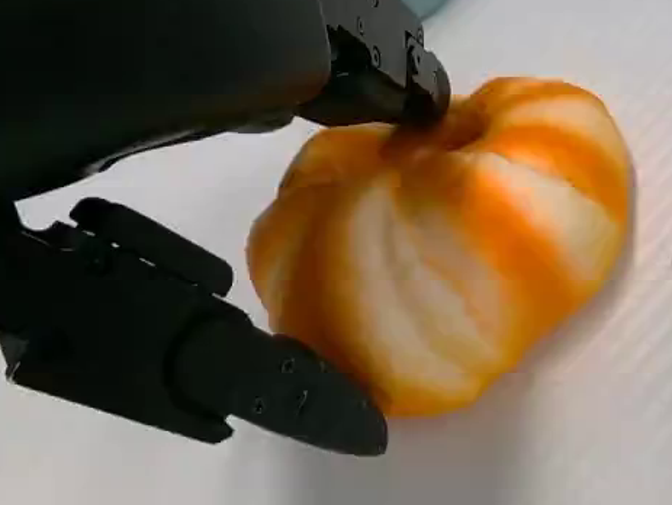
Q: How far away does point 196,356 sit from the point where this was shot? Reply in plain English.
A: It's 93 mm away.
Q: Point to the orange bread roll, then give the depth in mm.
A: 447,241, 126 mm
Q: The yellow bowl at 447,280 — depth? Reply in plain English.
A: I can't tell, because I don't see any yellow bowl.
